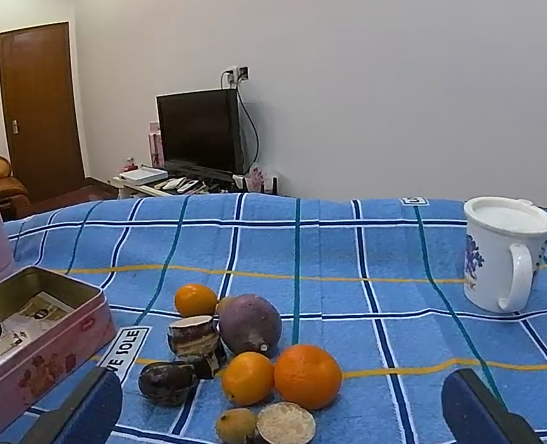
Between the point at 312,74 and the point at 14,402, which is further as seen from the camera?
the point at 312,74

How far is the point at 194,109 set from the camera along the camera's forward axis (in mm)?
2087

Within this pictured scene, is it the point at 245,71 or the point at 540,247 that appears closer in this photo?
the point at 540,247

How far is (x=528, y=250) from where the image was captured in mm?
305

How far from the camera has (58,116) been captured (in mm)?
3898

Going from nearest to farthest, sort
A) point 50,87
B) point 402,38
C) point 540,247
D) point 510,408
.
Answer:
point 510,408, point 540,247, point 402,38, point 50,87

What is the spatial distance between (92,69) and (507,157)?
3.821m

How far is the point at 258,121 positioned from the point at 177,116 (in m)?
0.583

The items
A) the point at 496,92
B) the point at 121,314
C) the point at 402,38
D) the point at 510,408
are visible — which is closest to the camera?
the point at 510,408

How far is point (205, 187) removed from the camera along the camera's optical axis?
1.974 m

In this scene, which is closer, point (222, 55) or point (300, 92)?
point (300, 92)

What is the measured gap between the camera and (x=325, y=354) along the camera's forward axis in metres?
0.260

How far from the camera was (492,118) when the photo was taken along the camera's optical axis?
112.2 centimetres

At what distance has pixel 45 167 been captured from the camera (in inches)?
153.93

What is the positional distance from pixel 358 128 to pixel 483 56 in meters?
0.600

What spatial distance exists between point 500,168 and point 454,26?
51.8 centimetres

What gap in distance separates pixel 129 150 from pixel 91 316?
3.170 meters

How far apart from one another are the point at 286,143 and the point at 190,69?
0.923 metres

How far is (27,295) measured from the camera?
1.284 feet

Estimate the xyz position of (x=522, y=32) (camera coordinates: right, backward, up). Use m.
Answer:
(0.784, -0.951, 0.631)

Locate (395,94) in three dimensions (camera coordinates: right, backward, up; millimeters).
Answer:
(457, -1371, 491)

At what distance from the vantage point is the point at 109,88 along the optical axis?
10.680 ft

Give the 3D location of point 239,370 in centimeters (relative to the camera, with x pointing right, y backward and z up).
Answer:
(-2.4, -25.5, -10.3)
